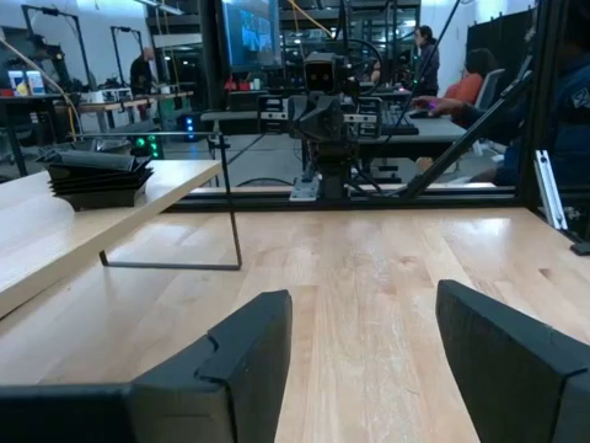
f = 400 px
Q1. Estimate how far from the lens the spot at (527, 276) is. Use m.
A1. It's 0.473m away.

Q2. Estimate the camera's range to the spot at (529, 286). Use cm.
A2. It's about 45.1cm away.

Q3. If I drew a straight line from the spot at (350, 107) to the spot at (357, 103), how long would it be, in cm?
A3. It's about 1.0cm.

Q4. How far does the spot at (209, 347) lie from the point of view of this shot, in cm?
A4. It's about 7.1cm away.

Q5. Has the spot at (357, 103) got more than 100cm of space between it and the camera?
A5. no

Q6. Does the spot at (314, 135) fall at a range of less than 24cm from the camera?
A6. no

